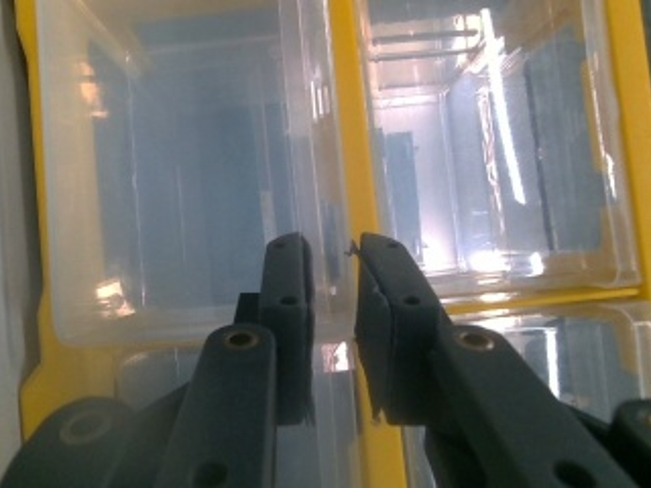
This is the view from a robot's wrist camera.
**Question:** How far is point (55, 399) from where the picture was taken?
a. 2.2 inches b. 4.6 inches
**Answer:** b

**Question:** the camera and point (57, 277) less than 3 inches apart?
a. Yes b. No
**Answer:** b

**Question:** What is the distance between the camera and point (1, 460)?
a. 3.8 inches b. 6.6 inches
**Answer:** a

**Question:** Tell me how far it is between point (55, 399) and point (133, 369).
a. 1.0 inches b. 2.1 inches c. 4.5 inches
**Answer:** a

**Question:** Checking: how far is point (365, 456) from my camera right now?
a. 3.0 inches b. 5.1 inches
**Answer:** b

**Question:** Less than 2 inches between the lens and point (133, 369)?
a. Yes b. No
**Answer:** b

**Question:** Of point (621, 330) and point (497, 379), which lies nearer to the camera?
a. point (497, 379) b. point (621, 330)
**Answer:** a

